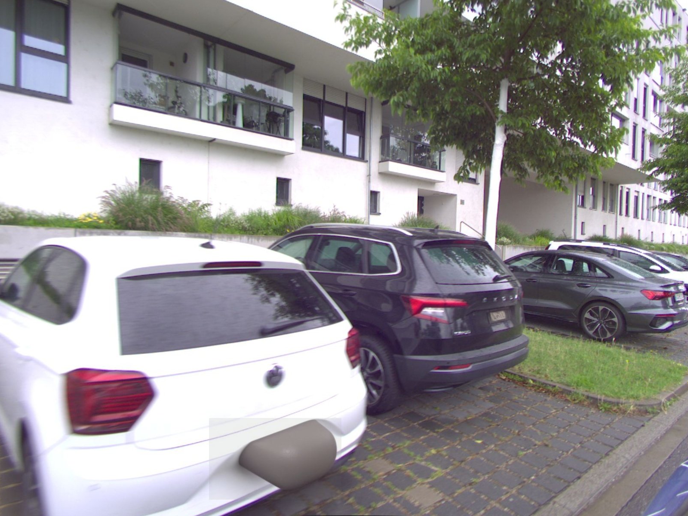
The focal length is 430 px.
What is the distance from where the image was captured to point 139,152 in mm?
10949

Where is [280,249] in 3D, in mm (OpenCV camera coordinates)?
(-417, -54, 2798)

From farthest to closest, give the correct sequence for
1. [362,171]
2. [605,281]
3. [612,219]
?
[612,219] → [362,171] → [605,281]

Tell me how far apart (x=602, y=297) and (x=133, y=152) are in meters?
10.9

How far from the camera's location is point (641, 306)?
6.63 m

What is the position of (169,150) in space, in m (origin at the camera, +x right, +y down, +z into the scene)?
(-4.63, -2.76, 11.41)

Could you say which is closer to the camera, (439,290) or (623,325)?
(439,290)

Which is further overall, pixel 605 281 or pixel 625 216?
pixel 625 216

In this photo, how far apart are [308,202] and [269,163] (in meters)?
1.85

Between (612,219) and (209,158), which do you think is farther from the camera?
(612,219)

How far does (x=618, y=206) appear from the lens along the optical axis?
33.8 m

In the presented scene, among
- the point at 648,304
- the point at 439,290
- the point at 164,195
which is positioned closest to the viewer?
the point at 439,290

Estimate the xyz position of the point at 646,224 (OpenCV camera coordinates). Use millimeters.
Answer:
(27725, -2931, 38536)

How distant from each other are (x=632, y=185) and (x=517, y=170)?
115 ft

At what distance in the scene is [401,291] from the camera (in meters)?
3.54

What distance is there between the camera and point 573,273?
24.6ft

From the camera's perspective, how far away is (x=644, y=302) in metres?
6.61

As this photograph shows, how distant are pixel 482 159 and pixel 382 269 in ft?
17.7

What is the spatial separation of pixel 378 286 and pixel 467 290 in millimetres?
739

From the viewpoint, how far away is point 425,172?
17119 mm

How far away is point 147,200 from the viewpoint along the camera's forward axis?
8.95 m

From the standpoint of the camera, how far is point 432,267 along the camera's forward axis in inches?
138

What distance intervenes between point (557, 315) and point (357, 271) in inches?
210
